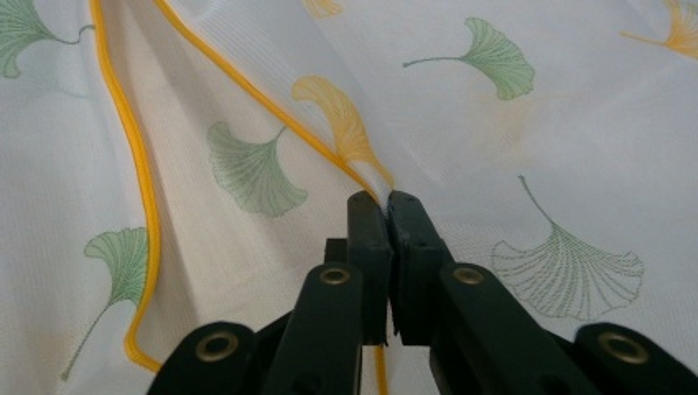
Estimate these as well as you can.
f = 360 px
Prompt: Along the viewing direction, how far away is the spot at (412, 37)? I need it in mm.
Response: 186 mm.

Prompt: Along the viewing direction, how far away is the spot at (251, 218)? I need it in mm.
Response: 157 mm.

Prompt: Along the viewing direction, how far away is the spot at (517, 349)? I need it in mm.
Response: 51 mm.

